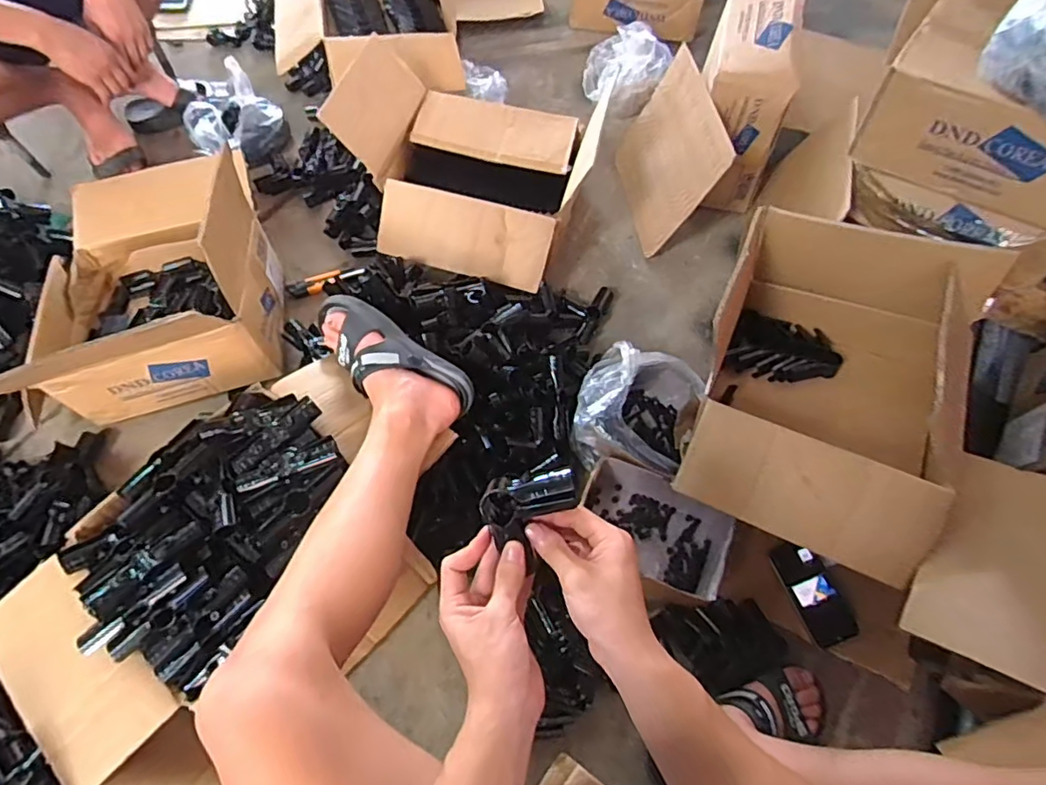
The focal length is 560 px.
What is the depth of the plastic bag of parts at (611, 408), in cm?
88.0
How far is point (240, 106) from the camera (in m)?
1.124
